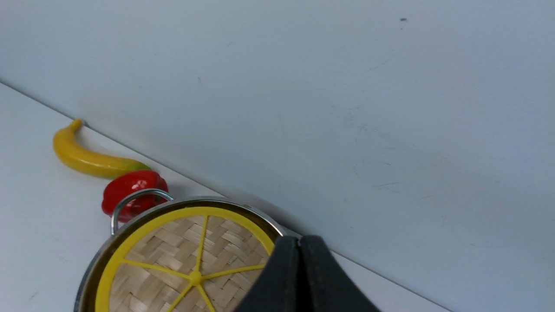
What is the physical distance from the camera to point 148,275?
481 mm

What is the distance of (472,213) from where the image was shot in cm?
44.4

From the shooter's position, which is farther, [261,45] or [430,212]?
[430,212]

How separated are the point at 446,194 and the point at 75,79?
60.1 centimetres

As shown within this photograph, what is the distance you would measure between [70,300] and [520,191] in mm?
582

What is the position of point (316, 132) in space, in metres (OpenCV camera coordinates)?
(0.037, -0.037, 0.474)

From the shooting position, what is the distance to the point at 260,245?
1.740ft

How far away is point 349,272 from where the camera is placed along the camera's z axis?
24.40 inches

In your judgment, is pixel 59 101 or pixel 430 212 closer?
pixel 430 212

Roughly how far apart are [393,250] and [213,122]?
31.5cm

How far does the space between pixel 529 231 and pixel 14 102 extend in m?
0.902

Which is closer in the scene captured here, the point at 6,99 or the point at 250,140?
the point at 250,140

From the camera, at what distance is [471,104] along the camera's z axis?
0.360m

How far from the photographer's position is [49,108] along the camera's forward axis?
30.90 inches

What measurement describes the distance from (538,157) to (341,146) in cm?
19.7

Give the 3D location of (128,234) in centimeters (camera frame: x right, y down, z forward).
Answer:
(-21.1, 9.6, 53.1)

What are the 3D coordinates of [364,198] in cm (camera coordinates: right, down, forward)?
(10.2, 4.6, 51.5)

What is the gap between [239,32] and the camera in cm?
42.8

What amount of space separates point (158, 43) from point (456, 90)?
35.6 cm

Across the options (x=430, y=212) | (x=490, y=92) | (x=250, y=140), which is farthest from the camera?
(x=250, y=140)

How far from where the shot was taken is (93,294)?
472 millimetres

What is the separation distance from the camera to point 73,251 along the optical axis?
59.9 cm

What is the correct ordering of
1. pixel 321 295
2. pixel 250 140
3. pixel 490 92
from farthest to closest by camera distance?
pixel 250 140, pixel 490 92, pixel 321 295
